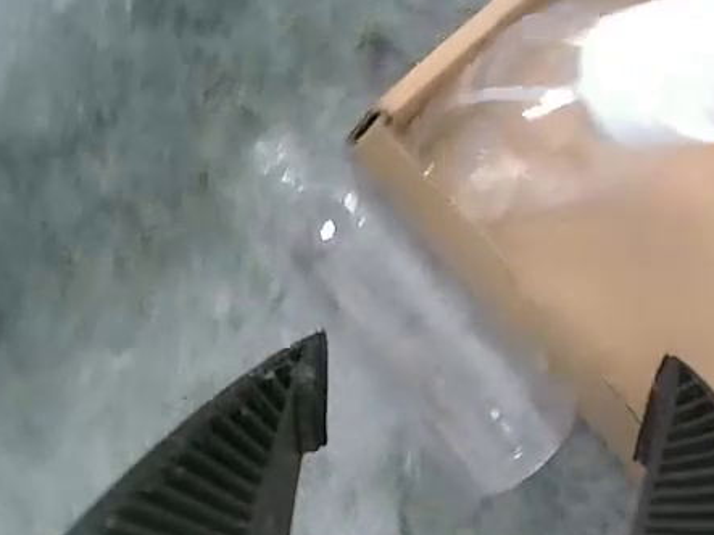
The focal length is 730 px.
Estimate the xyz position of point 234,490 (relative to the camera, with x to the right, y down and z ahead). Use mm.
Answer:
(-16, 30, 100)

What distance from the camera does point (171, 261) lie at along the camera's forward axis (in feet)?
0.708

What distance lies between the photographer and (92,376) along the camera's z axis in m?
0.210

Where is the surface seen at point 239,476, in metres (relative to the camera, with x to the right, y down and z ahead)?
(-0.016, 0.029, 0.103)

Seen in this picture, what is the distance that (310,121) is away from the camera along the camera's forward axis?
8.83 inches

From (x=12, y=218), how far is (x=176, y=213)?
1.73 inches

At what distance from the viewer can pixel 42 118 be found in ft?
0.694

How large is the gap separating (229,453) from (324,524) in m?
0.128

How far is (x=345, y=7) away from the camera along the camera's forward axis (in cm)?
22.9

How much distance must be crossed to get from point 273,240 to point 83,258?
5.4 centimetres

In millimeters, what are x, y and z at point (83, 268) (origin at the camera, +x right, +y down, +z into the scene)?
(-78, 0, 211)

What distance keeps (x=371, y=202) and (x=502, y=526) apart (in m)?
0.111

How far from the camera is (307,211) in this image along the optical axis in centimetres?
22.3

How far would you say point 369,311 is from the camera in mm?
225

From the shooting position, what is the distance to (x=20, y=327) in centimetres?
20.7

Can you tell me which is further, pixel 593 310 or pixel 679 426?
pixel 593 310

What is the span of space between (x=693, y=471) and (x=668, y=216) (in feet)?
0.550

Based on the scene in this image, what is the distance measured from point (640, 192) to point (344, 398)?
4.81 inches

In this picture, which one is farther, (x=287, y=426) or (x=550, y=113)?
(x=550, y=113)

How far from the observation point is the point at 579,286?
0.241 metres
